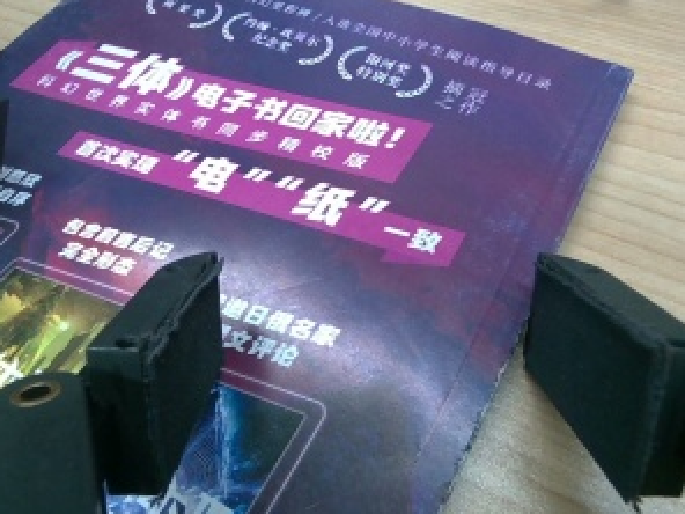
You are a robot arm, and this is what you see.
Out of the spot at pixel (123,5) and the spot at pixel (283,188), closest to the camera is the spot at pixel (283,188).
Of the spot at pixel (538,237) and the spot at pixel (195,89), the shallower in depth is the spot at pixel (538,237).
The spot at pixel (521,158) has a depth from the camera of 12.6 cm.
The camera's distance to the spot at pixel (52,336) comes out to 11.1 cm.
